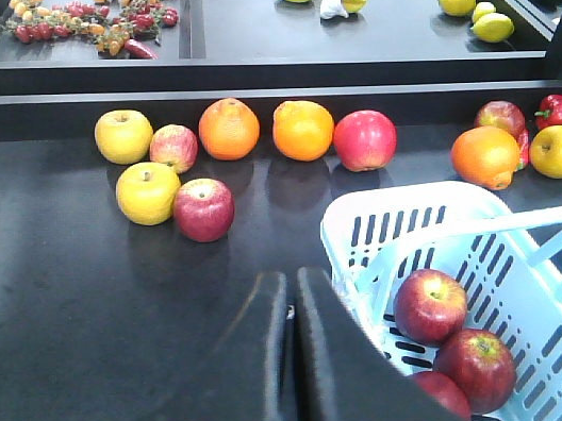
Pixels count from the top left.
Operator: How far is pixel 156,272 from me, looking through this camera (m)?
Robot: Measured from the camera, pixel 156,272 is 0.647 metres away.
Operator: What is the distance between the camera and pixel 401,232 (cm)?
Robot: The z-distance from the camera to pixel 401,232 is 56.0 centimetres.
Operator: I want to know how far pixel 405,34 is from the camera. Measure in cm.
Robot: Seen from the camera, pixel 405,34 lies at a depth of 115.7 centimetres.
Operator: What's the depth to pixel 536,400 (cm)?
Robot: Pixel 536,400 sits 50.1 centimetres from the camera.
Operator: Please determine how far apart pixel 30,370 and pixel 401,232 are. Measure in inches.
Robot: Going straight from pixel 30,370 to pixel 401,232 covers 15.9 inches.
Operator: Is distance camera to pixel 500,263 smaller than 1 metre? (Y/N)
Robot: Y.
